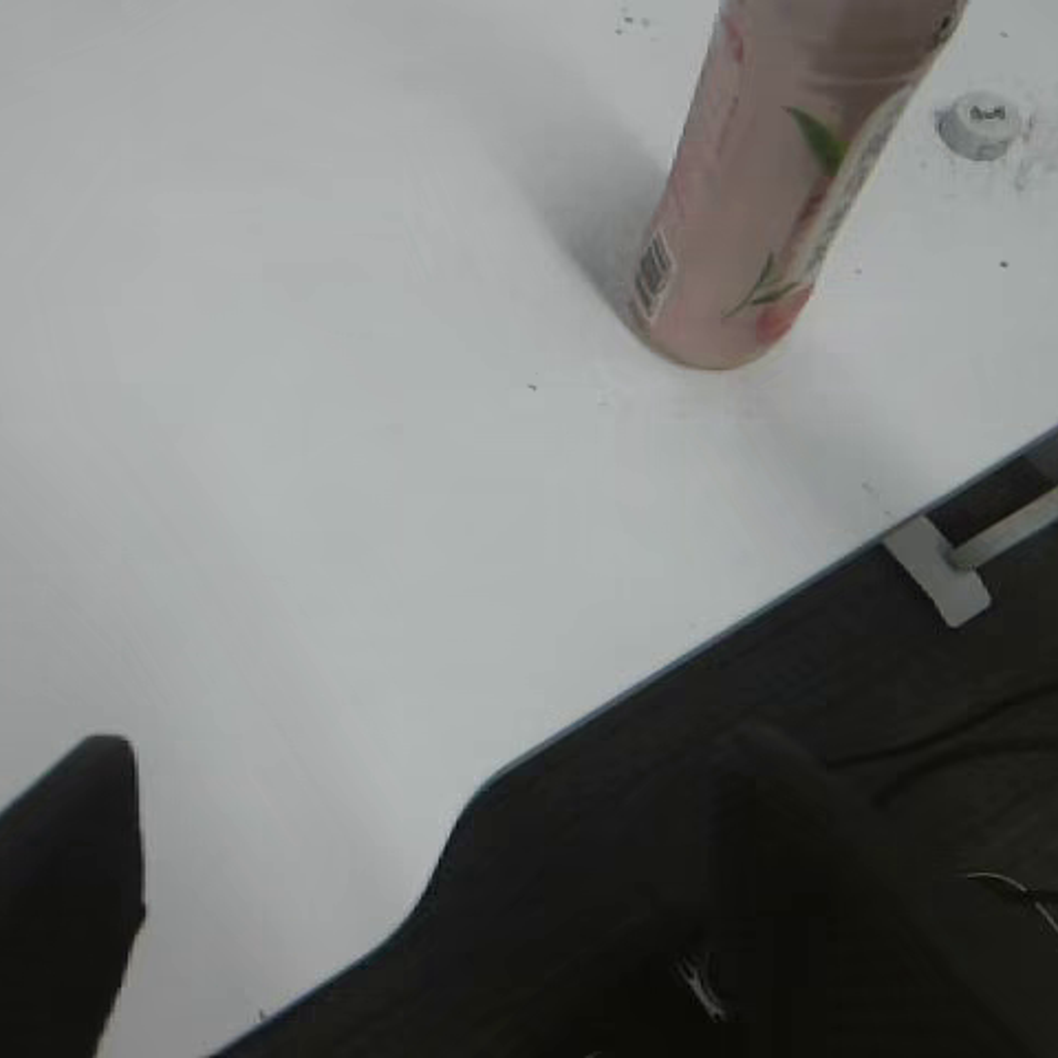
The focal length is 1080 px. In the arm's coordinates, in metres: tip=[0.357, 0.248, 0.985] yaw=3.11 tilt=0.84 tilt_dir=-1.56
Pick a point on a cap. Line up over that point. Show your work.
Cap: at (981, 124)
Where the gripper would land: (451, 1017)
Gap right in the image ≈ 0.216 m
Gap up in the image ≈ 0.308 m
Image right, in the arm's axes = (cos(yaw), sin(yaw)) = (cos(3.11), sin(3.11)) = (-1.000, 0.032)
Image up, in the arm's axes = (-sin(yaw), cos(yaw)) = (-0.032, -1.000)
Move = gap right × image right + gap up × image up = 0.216 × (-1.000, 0.032) + 0.308 × (-0.032, -1.000) = (-0.226, -0.301) m
Target = tip + move = (0.357, 0.248) + (-0.226, -0.301) = (0.131, -0.053) m
Distance to move = √((-0.226)² + (-0.301)²) = 0.376 m
Lined up already (within 0.02 m)? 0.376 ≥ 0.02, so no
